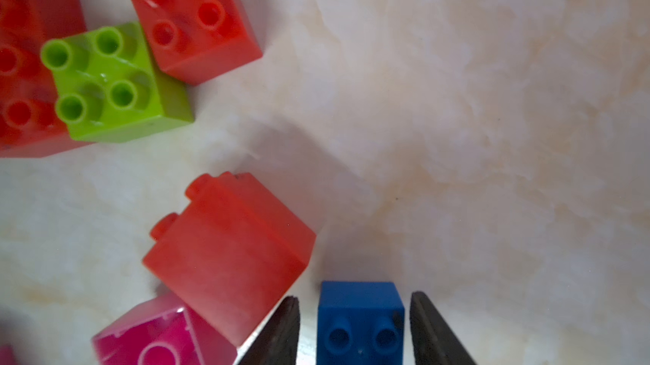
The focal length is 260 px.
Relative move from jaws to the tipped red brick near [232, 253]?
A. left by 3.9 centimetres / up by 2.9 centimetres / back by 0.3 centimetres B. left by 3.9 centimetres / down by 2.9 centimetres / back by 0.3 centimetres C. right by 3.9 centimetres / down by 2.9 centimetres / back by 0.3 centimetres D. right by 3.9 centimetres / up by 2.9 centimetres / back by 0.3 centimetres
A.
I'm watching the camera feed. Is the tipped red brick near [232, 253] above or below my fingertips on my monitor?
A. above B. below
A.
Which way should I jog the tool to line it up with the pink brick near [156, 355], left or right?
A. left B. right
A.
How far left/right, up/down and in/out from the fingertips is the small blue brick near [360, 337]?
Right by 0.2 centimetres / down by 0.2 centimetres / back by 0.8 centimetres
